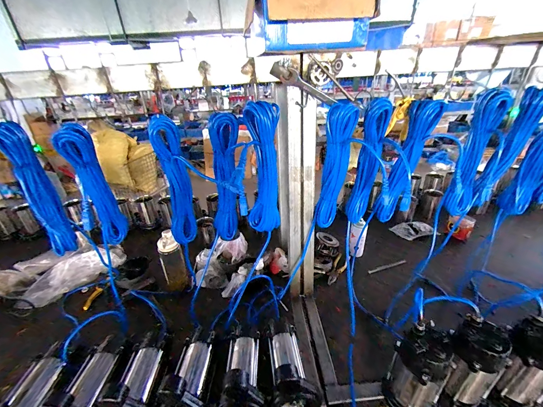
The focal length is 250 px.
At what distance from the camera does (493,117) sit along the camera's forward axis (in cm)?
61.9

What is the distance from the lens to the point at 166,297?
3.196 ft

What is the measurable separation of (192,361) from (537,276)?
1222 mm

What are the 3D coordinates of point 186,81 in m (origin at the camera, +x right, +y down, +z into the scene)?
(-0.217, -0.313, 0.645)

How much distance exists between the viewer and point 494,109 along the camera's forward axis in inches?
23.92

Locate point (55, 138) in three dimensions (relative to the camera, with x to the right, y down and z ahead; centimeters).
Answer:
(-46.2, -13.9, 53.8)

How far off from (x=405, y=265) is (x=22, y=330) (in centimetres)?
141.9

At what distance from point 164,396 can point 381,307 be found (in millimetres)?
773

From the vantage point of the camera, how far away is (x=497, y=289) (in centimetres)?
79.5

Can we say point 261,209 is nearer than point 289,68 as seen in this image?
No

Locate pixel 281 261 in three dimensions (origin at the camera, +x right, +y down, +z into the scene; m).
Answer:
(0.041, 0.236, 1.015)

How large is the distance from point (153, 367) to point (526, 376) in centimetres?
89.0

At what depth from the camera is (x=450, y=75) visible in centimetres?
62.0

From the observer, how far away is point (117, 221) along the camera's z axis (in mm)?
750

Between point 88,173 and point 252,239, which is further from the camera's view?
point 252,239

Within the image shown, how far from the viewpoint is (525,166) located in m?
0.709

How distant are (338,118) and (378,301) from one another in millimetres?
745

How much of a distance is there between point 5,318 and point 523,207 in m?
1.729

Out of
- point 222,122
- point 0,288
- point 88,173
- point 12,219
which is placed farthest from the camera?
point 12,219

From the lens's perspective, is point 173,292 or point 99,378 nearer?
point 99,378

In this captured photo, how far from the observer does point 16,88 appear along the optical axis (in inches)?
21.94

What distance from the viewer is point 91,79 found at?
23.76 inches

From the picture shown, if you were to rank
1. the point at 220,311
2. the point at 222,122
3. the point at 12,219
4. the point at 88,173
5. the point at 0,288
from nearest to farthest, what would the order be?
1. the point at 222,122
2. the point at 88,173
3. the point at 220,311
4. the point at 0,288
5. the point at 12,219
